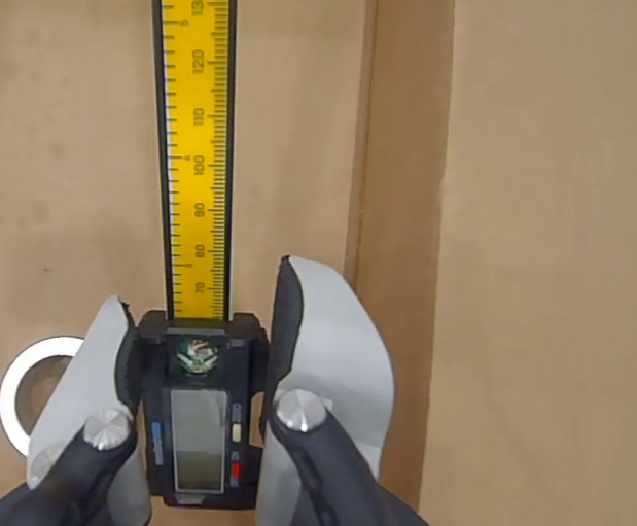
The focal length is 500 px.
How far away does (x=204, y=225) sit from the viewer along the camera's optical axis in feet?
0.345

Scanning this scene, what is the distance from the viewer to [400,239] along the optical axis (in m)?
0.169

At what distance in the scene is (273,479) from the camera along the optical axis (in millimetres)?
83

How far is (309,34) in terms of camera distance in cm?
22.0

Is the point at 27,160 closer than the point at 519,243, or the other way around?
the point at 519,243

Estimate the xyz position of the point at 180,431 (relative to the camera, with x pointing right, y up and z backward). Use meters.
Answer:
(-0.032, -0.040, -0.112)

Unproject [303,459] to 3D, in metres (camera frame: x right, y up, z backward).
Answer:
(-0.002, -0.031, -0.078)

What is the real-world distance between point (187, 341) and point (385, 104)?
0.435 feet

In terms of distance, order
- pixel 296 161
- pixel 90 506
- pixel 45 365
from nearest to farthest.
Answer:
pixel 90 506 < pixel 45 365 < pixel 296 161

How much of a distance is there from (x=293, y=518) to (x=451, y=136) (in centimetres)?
11.2

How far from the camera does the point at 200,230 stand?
0.105m

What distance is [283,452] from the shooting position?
0.266 feet

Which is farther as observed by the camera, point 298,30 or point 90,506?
point 298,30

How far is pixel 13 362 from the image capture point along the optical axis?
0.162 metres

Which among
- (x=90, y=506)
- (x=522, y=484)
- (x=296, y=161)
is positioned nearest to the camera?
(x=90, y=506)

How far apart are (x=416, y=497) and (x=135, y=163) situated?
159mm

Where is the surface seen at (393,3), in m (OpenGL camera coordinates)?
(0.028, 0.099, -0.207)

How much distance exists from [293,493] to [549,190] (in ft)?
0.406

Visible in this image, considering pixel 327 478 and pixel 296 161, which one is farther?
pixel 296 161

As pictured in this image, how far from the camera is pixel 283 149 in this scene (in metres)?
0.210

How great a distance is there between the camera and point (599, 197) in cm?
17.3

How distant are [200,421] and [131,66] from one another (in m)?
0.160
